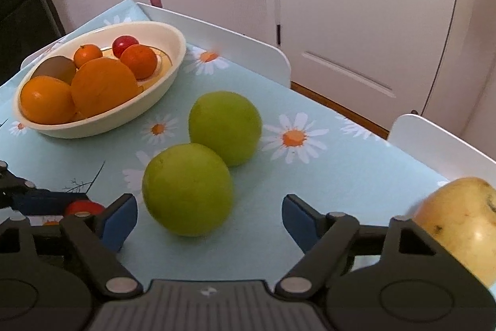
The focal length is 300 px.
Query: A horizontal line sweeps down the photo from the top edge. Which of the red cherry tomato at pixel [122, 42] or the green apple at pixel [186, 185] does it touch first?
Result: the red cherry tomato
Query: A shout from the camera bounces off each object. Which of the red cherry tomato at pixel [122, 42] or the green apple sends its echo back quicker?
Result: the green apple
